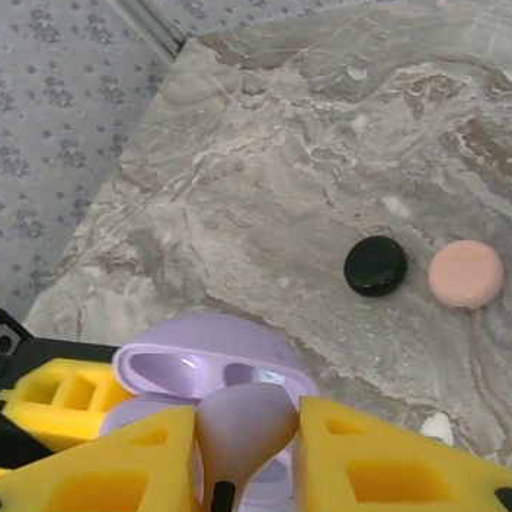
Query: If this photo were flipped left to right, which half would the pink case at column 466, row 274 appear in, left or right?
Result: Left
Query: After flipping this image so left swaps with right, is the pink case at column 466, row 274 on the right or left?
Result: Left
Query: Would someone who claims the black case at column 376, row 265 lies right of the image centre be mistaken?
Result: No
